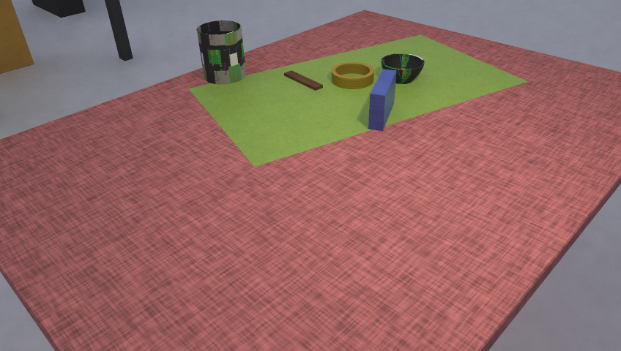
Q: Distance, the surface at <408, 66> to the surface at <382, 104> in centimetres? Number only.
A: 27.4
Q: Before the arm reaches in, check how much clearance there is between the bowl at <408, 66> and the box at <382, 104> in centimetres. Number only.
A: 7.7
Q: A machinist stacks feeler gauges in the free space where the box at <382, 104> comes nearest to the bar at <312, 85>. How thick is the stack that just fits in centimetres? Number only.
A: 13.9
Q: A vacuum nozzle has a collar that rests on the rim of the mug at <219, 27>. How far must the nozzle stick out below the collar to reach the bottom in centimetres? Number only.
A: 10.7
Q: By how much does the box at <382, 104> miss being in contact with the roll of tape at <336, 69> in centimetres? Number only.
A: 7.6
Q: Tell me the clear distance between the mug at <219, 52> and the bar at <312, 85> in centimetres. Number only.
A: 8.8
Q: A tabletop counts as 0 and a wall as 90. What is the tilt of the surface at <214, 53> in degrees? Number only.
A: 90
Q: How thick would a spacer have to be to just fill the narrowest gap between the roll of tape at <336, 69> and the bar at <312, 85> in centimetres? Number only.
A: 2.8
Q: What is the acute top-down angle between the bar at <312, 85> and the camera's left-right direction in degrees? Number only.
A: 50
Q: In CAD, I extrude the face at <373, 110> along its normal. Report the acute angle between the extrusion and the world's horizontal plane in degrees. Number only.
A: 0
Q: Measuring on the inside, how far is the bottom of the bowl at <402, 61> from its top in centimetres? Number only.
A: 3.4
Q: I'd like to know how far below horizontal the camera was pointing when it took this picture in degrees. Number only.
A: 35
